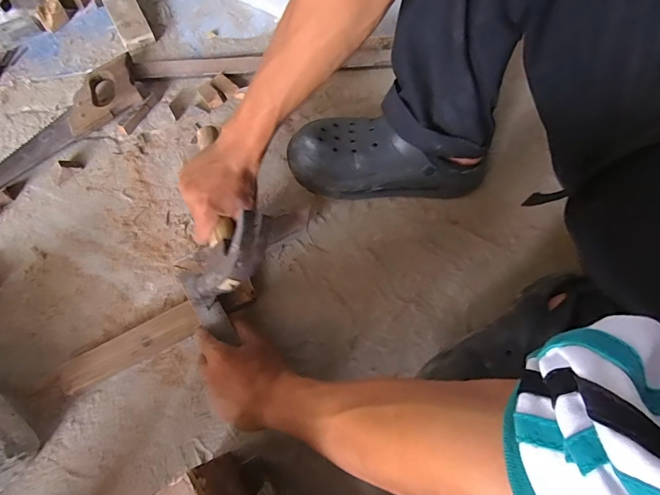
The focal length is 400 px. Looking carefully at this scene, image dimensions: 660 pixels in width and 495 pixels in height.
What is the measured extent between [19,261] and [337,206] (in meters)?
0.44

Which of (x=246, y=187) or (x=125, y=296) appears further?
(x=125, y=296)

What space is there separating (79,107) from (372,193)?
1.473 ft

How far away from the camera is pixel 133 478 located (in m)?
0.42

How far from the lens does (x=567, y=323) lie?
1.343 ft

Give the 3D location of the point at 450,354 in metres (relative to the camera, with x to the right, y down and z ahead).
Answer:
(0.130, 0.117, 0.455)

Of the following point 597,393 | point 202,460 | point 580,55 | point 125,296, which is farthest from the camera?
point 125,296

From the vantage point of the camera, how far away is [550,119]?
46.0cm

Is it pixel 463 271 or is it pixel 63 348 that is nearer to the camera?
pixel 63 348

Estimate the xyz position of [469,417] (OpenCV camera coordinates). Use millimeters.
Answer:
(65, 80, 196)

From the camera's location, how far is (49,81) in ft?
2.00

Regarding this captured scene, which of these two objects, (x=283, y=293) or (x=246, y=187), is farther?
(x=283, y=293)

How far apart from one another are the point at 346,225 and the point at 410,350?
18.5cm

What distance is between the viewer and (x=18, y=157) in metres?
0.54

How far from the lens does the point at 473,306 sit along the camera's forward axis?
0.54m

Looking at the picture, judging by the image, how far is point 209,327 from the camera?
45.3cm

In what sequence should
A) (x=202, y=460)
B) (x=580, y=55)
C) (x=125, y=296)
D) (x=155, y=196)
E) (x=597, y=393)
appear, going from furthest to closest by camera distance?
(x=155, y=196) → (x=125, y=296) → (x=202, y=460) → (x=580, y=55) → (x=597, y=393)

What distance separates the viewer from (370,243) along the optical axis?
1.827 ft

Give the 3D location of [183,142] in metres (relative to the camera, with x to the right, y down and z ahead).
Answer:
(-0.224, -0.159, 0.596)

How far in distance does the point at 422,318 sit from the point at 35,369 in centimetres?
47.7

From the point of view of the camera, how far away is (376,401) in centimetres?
25.1

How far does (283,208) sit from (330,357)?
21.2 cm

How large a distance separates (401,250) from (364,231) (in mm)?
57
